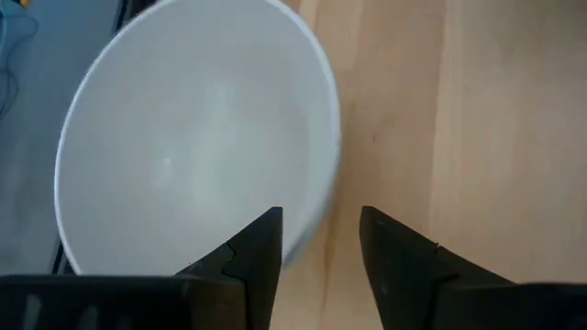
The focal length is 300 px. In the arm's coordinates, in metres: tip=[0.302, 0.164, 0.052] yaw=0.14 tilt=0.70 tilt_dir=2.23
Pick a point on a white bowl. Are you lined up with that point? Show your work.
White bowl: pixel (197, 137)
Going straight down, the gripper lands at: (361, 228)
Gap right in the picture ≈ -0.086 m
Gap up in the picture ≈ 0.052 m
Picture right, in the arm's axes = (cos(yaw), sin(yaw)) = (cos(0.14), sin(0.14)) = (0.990, 0.140)
Picture up, in the arm's axes = (-sin(yaw), cos(yaw)) = (-0.140, 0.990)
Move = gap right × picture right + gap up × picture up = -0.086 × (0.990, 0.140) + 0.052 × (-0.140, 0.990) = (-0.092, 0.039) m
New position = tip + move = (0.302, 0.164) + (-0.092, 0.039) = (0.210, 0.203) m
Distance to move = √((-0.092)² + 0.039²) = 0.100 m
Lined up (within 0.02 m)? 0.100 ≥ 0.02, so no
